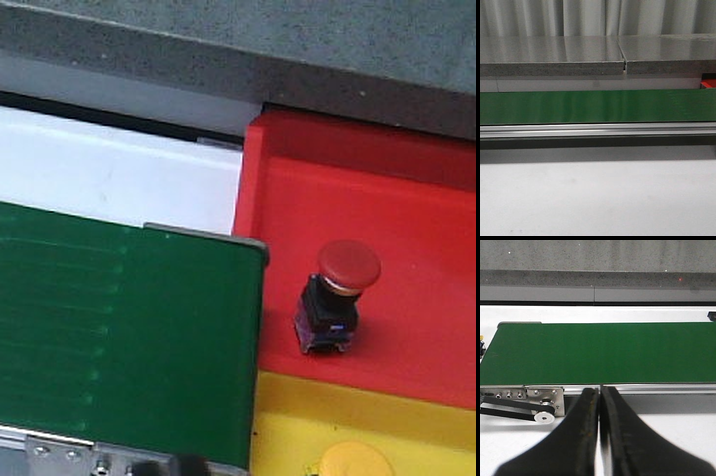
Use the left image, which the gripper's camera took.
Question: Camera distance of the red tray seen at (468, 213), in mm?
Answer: The red tray seen at (468, 213) appears at a camera distance of 563 millimetres.

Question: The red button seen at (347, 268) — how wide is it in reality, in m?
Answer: Measured across, the red button seen at (347, 268) comes to 0.037 metres.

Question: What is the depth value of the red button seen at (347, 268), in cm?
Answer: The red button seen at (347, 268) has a depth from the camera of 41.0 centimetres.

